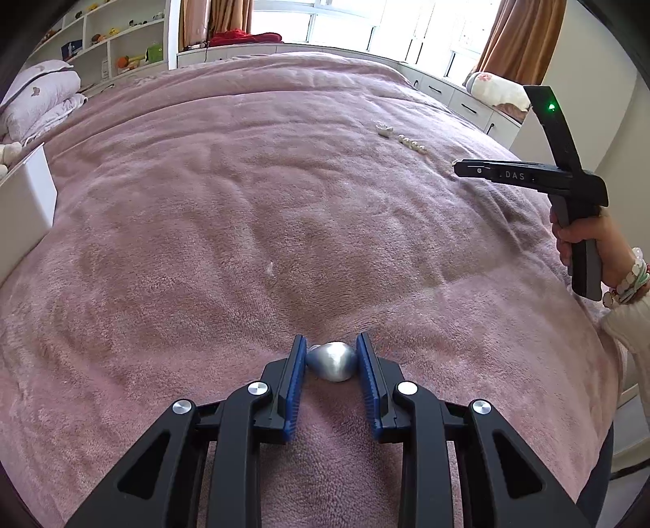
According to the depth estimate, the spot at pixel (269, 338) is 121 mm from the camera.
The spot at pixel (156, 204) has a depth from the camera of 161 mm.
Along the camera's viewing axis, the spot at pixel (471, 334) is 138 mm out.
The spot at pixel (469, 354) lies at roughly 128 mm from the camera.
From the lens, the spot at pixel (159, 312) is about 115 mm away.
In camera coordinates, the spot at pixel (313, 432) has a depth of 93 mm.
